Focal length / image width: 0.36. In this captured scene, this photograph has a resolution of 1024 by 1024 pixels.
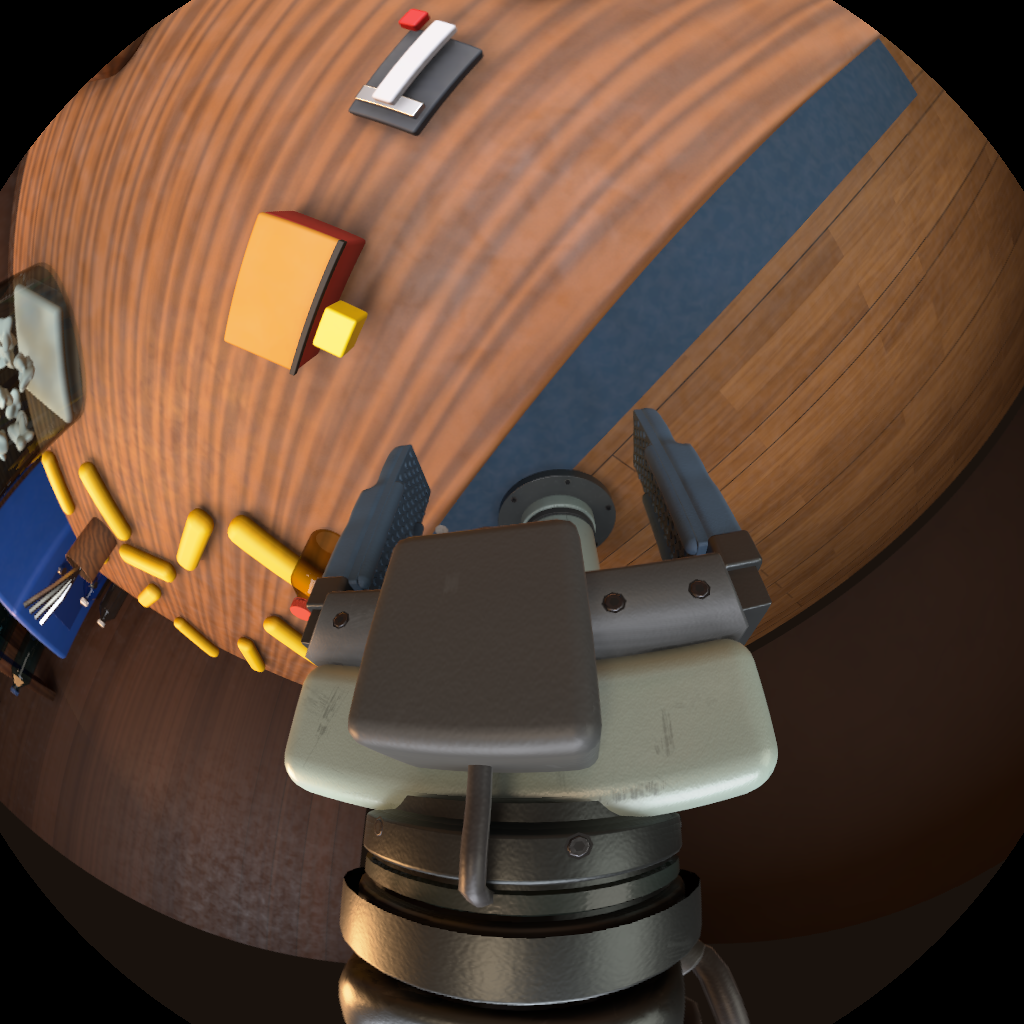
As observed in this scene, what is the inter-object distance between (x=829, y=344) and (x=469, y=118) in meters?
1.437

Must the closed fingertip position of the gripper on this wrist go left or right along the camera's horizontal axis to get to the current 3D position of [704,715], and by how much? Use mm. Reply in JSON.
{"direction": "right", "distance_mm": 25}

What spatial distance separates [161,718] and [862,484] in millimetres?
3954

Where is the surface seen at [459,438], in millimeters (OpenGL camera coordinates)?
(-57, 80, -390)

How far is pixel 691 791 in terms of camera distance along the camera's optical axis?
3.9 centimetres

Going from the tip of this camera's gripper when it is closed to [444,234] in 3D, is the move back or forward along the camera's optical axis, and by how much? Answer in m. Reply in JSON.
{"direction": "forward", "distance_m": 0.089}

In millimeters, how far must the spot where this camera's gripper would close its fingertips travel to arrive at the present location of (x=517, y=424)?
1081

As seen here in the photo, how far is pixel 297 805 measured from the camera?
1.258 m

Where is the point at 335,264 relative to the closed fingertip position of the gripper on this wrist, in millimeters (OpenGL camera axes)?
(-144, 168, -60)

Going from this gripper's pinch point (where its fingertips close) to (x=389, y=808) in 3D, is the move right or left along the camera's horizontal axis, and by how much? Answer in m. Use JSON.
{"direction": "left", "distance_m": 0.027}

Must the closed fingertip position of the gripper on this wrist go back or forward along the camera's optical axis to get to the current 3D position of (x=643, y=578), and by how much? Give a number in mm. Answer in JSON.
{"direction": "back", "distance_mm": 86}

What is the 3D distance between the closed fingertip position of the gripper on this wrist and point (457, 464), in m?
0.268

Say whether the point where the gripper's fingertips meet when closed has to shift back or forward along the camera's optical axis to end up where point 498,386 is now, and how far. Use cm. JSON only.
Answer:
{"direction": "forward", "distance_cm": 19.2}

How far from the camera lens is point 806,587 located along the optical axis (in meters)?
1.921

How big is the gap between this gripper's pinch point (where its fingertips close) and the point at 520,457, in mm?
1152

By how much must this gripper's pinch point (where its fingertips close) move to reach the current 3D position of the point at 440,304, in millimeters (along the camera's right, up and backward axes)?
(-70, 162, -134)

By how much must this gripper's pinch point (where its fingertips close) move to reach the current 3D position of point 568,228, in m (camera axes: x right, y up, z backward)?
(0.042, 0.213, -0.084)

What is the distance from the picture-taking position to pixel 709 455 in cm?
126.3

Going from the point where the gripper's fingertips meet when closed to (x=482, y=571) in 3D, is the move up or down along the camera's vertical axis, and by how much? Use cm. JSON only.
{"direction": "down", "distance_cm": 3.5}

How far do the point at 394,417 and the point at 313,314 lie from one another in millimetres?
150
